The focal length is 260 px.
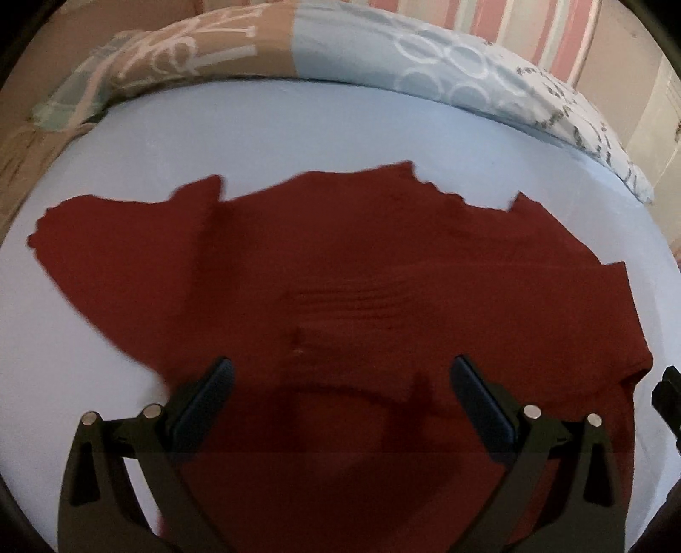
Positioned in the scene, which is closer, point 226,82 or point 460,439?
point 460,439

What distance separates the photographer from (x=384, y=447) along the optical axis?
0.111m

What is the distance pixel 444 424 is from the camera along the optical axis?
0.117 meters

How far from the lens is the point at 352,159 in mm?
249

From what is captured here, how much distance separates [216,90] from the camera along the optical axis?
370 millimetres

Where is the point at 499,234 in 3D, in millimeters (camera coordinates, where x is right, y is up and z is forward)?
(138, 40, 196)

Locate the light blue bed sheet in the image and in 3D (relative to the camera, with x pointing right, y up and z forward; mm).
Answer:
(297, 132), at (-51, 176, 275)

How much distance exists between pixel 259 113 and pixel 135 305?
302 millimetres

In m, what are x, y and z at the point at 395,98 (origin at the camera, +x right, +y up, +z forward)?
(0.093, 0.312, 0.367)

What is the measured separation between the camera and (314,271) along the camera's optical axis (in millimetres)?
161

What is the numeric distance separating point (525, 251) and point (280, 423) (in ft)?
0.743

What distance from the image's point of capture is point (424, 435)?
0.115 m

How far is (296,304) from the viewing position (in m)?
0.149

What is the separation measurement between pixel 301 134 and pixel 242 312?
230 mm

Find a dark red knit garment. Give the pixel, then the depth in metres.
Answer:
(323, 264), 0.165 metres

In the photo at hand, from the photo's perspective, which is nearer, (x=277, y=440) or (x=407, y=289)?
(x=277, y=440)

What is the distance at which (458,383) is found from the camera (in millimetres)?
101

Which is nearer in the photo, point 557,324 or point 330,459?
point 330,459

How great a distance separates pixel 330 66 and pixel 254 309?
0.462 m
